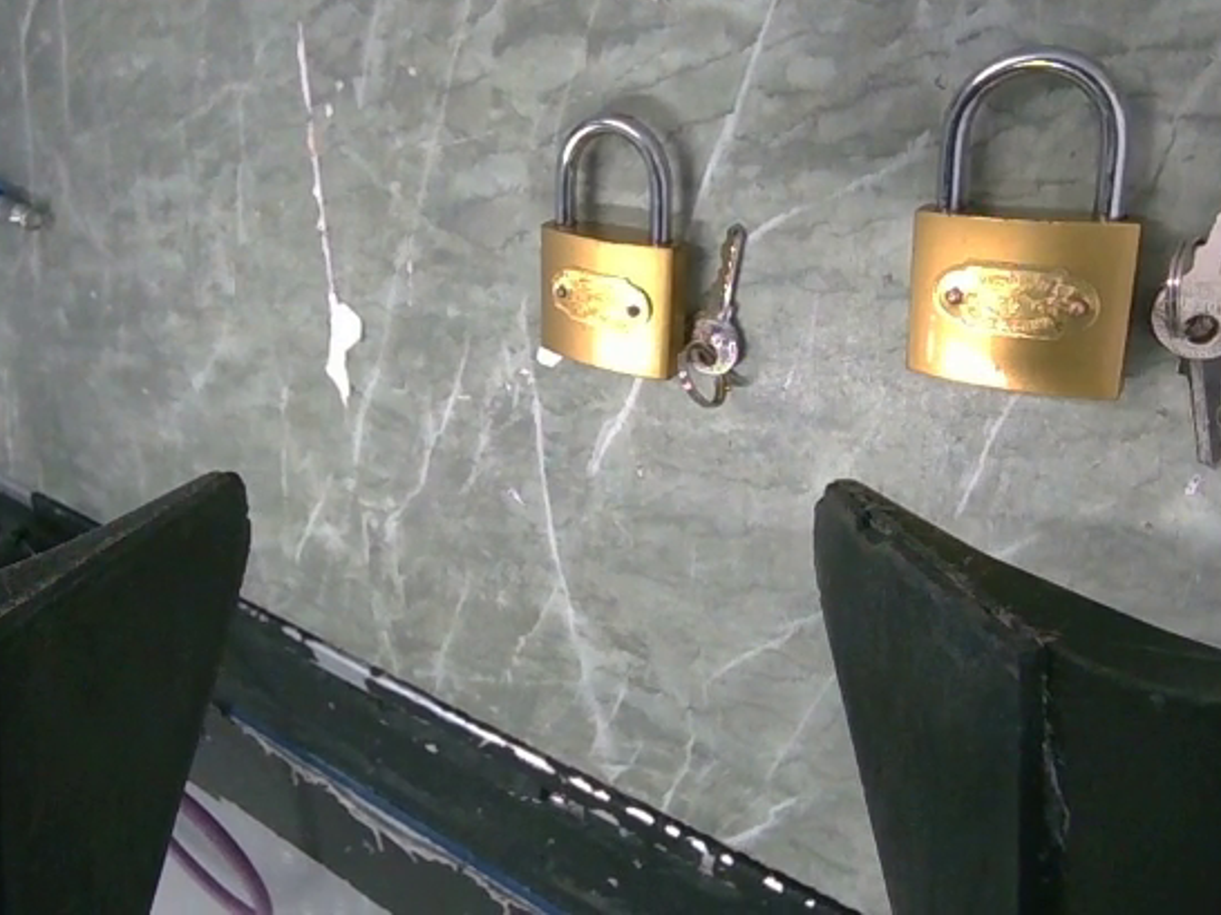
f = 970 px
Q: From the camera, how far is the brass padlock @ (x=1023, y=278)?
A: About 166 mm
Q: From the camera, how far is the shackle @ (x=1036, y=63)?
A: About 160 mm
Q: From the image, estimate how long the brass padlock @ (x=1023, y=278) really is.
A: About 57 mm
